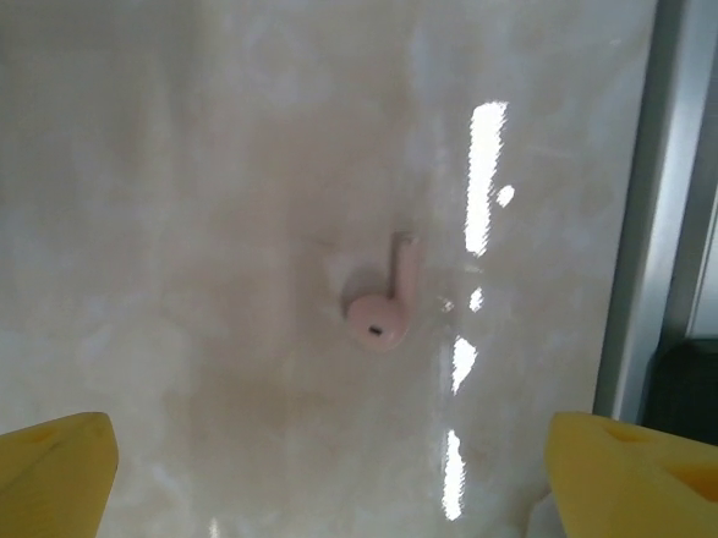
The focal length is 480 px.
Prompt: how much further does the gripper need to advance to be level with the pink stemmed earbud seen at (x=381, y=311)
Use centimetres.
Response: Roughly 4.3 cm.

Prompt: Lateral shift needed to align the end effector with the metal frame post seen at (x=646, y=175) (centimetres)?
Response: 8.7 cm to the right.

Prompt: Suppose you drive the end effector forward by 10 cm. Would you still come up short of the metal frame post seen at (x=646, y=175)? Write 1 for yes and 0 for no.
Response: 0

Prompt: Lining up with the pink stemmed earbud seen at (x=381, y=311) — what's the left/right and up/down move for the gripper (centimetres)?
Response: 1.4 cm to the right / 0.1 cm up.

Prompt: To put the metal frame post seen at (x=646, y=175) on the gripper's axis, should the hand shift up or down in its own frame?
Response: Up.

